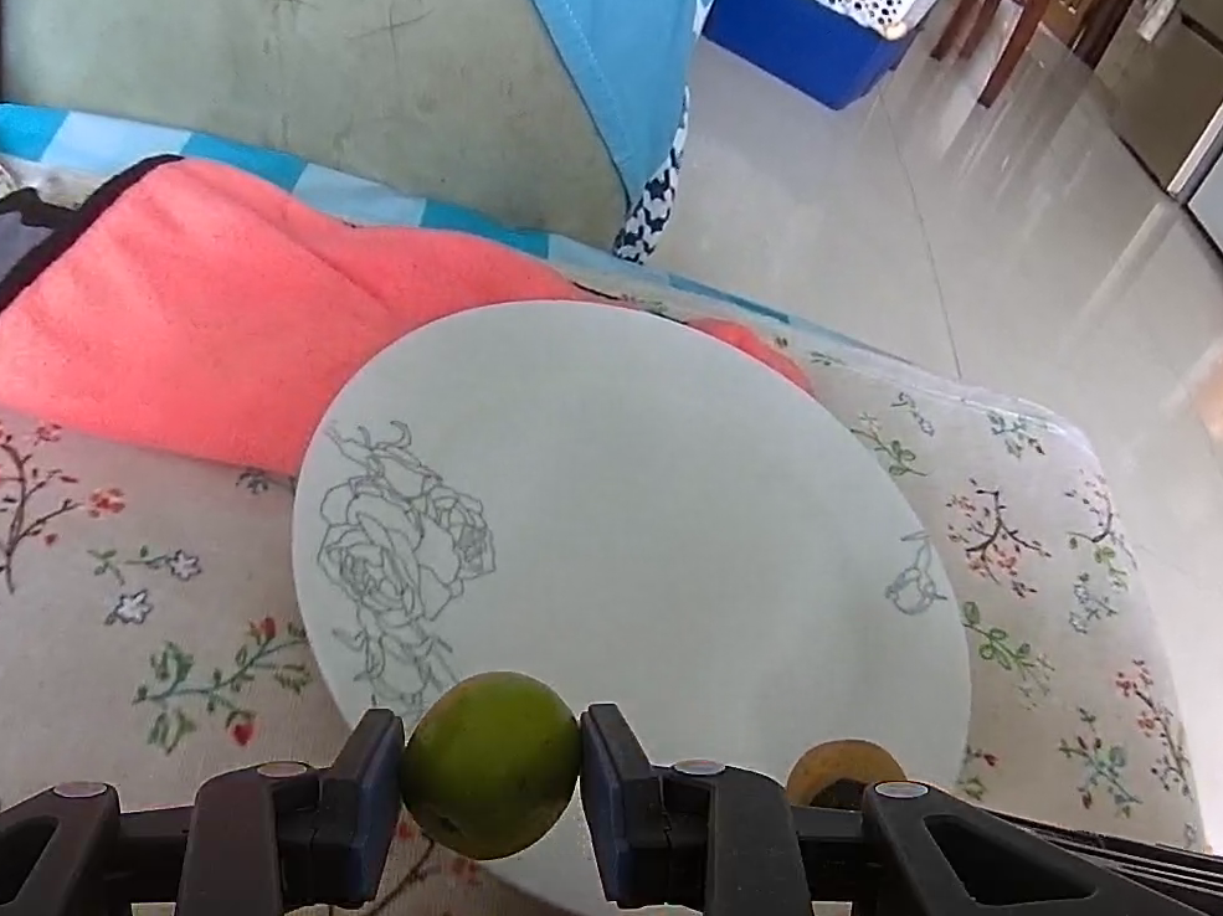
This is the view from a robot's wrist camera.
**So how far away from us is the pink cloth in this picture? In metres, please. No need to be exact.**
0.26 metres

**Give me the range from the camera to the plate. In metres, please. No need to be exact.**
0.27 metres

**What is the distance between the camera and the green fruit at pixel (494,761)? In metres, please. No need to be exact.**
0.13 metres

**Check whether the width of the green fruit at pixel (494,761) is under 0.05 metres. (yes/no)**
yes

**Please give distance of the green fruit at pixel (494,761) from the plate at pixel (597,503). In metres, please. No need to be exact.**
0.15 metres

